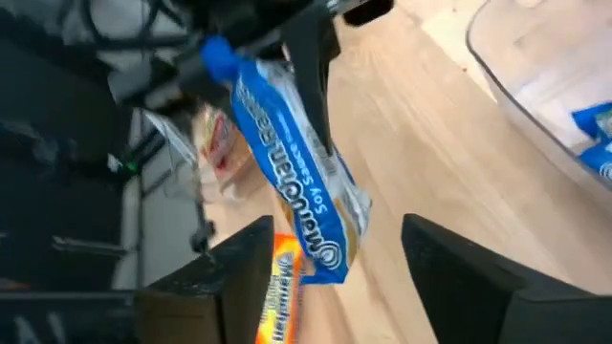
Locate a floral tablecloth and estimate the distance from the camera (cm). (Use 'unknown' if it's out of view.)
unknown
Which is closest to the camera between the spot at pixel (239, 189) and the spot at pixel (256, 15)? Use a full sentence.
Comparing the spot at pixel (239, 189) and the spot at pixel (256, 15), the smaller distance from the camera belongs to the spot at pixel (256, 15).
is there a packet here
(yes/no)
yes
